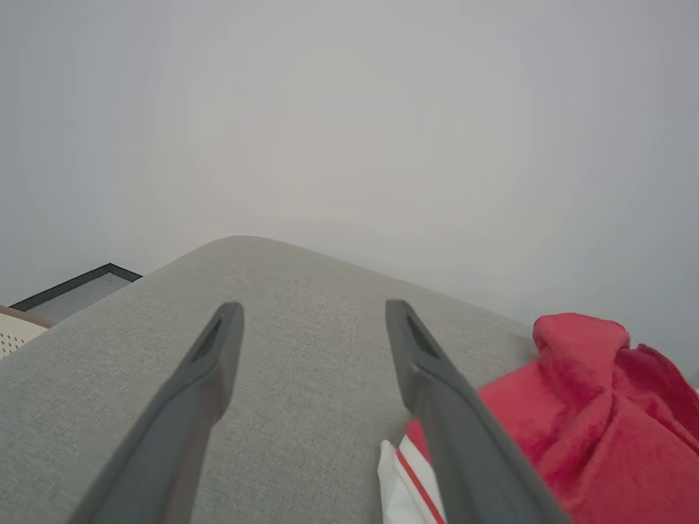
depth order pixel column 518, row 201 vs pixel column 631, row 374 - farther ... Pixel column 518, row 201.
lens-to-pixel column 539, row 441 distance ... 0.278 metres.
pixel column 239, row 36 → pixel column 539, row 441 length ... 0.764 metres.
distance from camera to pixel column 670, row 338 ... 0.710 metres.
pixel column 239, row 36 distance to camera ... 0.654 metres.
